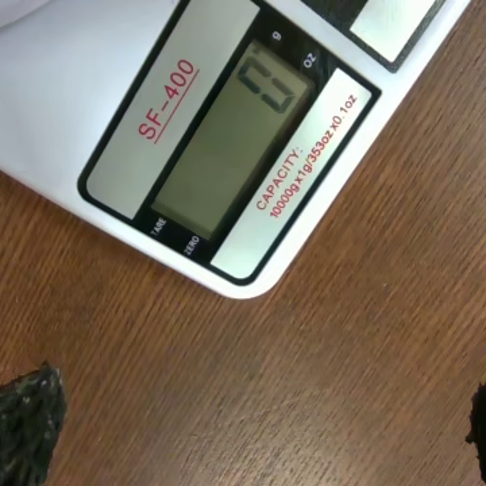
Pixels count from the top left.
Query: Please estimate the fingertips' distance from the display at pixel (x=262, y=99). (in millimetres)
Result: 75
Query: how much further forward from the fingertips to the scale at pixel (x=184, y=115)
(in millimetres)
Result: 47
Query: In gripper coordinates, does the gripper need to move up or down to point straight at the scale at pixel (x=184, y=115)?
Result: up
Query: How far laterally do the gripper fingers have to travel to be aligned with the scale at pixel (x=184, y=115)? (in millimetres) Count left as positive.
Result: 23
